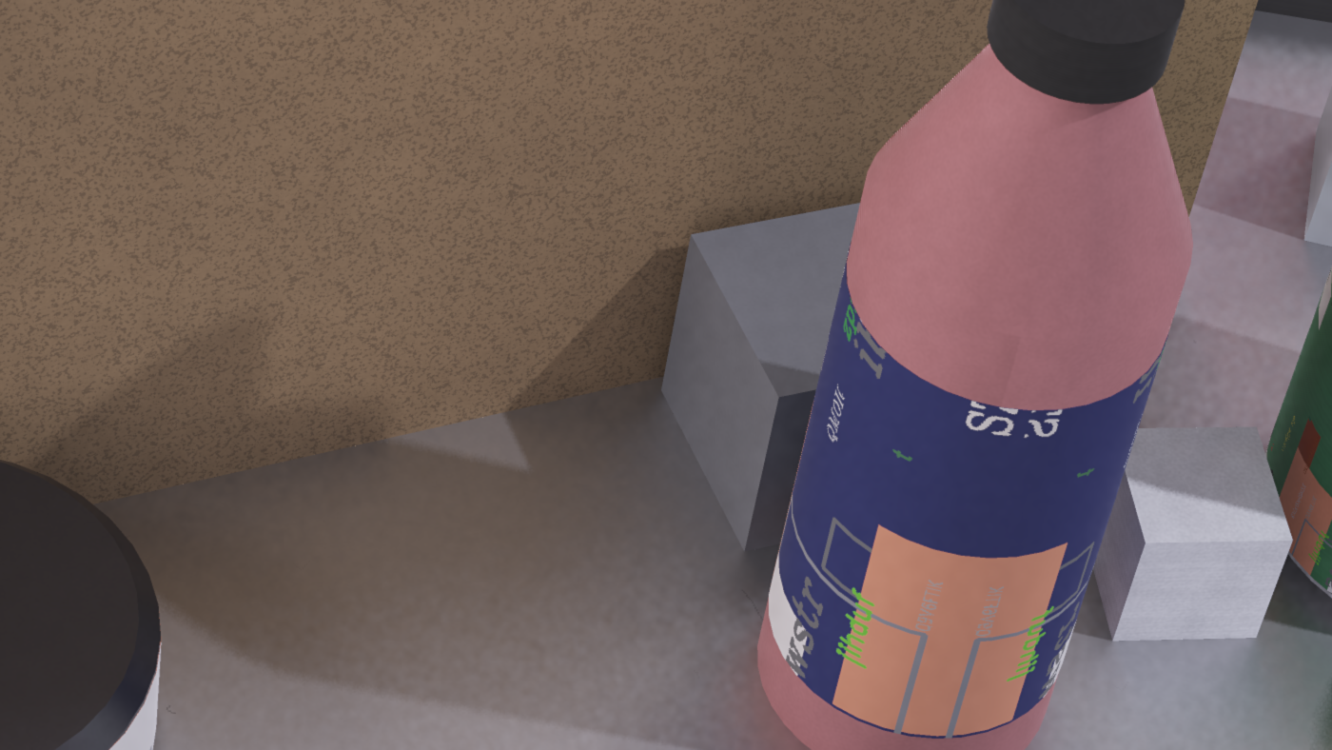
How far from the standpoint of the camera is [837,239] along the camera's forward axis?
77.0 centimetres

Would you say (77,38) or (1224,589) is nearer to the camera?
(77,38)

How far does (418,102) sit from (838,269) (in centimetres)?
9.9

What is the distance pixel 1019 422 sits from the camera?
0.66 meters

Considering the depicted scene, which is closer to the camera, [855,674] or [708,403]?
[855,674]

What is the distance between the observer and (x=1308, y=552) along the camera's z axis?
0.78 metres

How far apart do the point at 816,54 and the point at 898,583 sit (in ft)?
0.36

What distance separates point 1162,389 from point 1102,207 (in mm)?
181

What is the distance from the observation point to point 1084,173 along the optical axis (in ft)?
2.09

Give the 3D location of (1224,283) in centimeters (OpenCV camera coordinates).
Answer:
(12.0, -2.0, 84.2)

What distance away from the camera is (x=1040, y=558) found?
692mm

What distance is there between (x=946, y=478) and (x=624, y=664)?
0.324 ft

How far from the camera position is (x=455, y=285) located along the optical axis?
2.472ft

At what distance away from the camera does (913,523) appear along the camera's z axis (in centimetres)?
68.5

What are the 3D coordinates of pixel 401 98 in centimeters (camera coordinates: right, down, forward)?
(-4.8, -5.0, 71.0)

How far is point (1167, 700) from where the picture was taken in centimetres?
75.9

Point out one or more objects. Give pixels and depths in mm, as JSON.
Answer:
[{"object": "bottle", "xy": [981, 388], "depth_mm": 658}]
